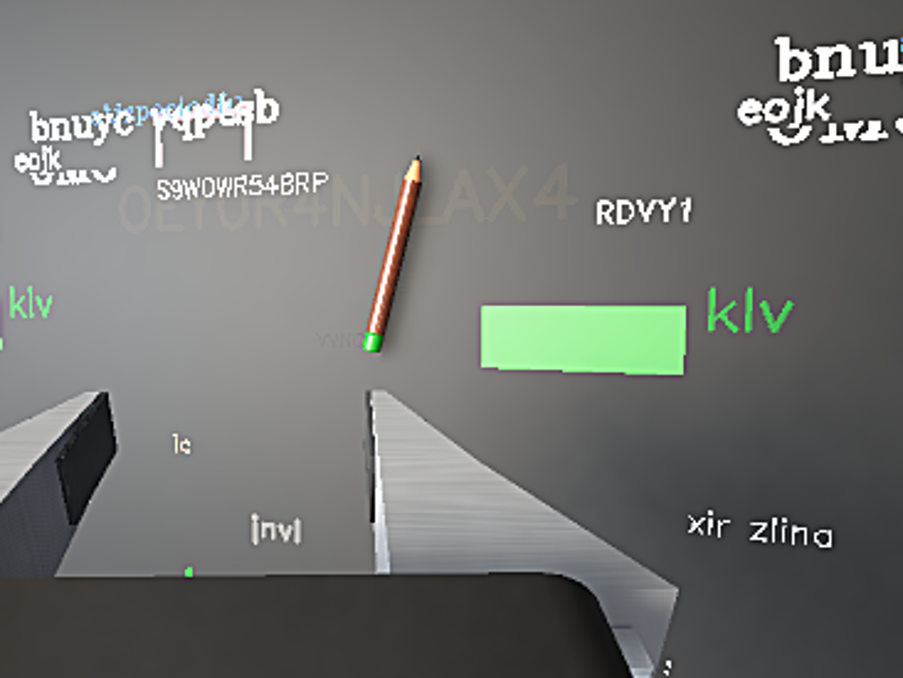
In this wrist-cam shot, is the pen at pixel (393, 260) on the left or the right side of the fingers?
right
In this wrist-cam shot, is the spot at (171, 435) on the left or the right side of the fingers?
left
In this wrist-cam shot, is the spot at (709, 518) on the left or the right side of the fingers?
right
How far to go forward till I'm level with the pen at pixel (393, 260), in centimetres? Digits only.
17.3
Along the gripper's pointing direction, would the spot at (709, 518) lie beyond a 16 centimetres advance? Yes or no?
No
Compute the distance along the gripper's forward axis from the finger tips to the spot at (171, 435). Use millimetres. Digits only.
187
